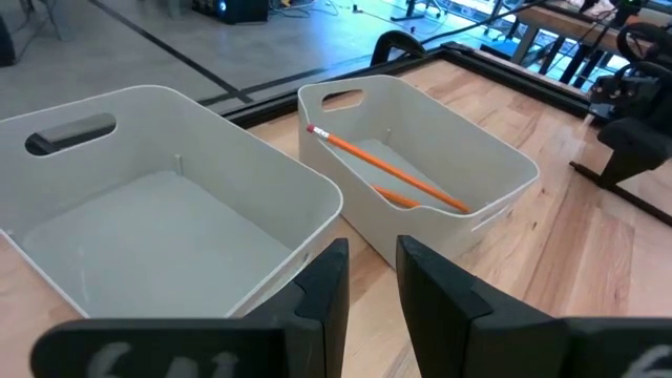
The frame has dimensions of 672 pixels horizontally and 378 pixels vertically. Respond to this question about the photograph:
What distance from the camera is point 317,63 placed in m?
2.66

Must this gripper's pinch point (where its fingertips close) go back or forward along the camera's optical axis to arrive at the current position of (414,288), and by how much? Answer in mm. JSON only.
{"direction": "back", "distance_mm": 24}

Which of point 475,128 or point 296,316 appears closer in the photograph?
point 296,316

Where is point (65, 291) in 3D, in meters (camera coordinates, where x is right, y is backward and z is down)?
(-0.175, -0.215, 0.063)

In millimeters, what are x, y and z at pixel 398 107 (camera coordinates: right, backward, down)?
(67, -386, -96)

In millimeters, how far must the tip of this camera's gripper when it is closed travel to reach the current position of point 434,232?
135

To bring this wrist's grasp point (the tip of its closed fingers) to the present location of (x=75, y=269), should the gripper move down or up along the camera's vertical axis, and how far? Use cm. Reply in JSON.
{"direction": "down", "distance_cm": 3.2}

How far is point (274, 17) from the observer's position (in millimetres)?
3349

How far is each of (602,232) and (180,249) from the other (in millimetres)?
424

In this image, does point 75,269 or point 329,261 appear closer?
point 329,261

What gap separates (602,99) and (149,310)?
1.691 ft

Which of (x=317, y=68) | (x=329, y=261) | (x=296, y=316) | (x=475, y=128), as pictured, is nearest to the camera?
(x=296, y=316)

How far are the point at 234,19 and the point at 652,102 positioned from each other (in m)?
3.27

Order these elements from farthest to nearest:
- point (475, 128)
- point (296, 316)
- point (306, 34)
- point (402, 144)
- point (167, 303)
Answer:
point (306, 34) > point (402, 144) > point (475, 128) > point (167, 303) > point (296, 316)

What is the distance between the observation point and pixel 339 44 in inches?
121.04

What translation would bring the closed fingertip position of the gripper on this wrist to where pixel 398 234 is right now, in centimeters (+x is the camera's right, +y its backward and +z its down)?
(3.3, -14.3, 1.2)

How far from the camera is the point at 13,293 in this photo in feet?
0.68

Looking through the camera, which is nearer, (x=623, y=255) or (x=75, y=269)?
(x=75, y=269)

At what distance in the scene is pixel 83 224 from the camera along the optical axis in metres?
0.25

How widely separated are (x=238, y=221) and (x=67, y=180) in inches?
4.94

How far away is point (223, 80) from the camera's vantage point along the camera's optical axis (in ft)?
7.18

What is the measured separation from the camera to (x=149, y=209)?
275 millimetres

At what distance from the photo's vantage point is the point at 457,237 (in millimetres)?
241

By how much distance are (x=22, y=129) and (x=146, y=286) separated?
0.12m

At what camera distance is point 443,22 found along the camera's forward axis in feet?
13.40

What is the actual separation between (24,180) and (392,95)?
1.079 feet

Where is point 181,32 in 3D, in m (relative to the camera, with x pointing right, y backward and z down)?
(-1.249, -2.659, -1.265)
